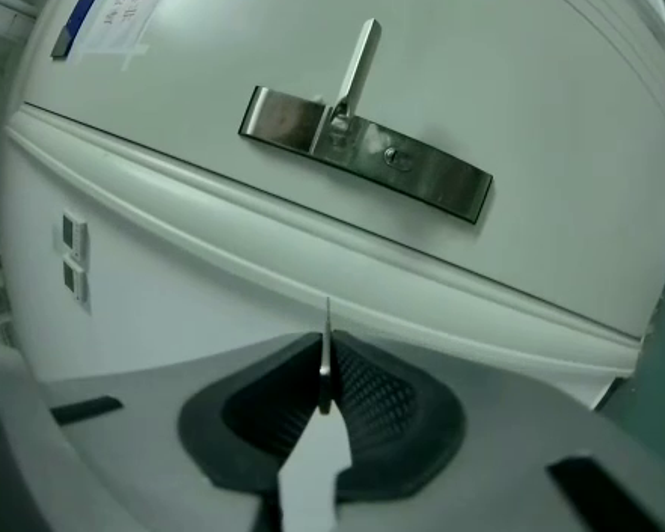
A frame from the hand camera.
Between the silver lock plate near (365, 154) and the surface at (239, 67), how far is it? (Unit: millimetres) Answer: 213 mm
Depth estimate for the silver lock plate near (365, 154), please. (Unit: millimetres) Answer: 239 mm
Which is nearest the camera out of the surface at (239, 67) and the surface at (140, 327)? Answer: The surface at (239, 67)
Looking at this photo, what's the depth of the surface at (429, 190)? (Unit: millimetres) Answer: 250 mm
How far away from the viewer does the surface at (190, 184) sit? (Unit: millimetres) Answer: 271 mm
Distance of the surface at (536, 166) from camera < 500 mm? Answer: Yep
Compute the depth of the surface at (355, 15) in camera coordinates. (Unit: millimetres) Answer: 187 mm
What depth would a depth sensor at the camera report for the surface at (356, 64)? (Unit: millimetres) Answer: 161 mm
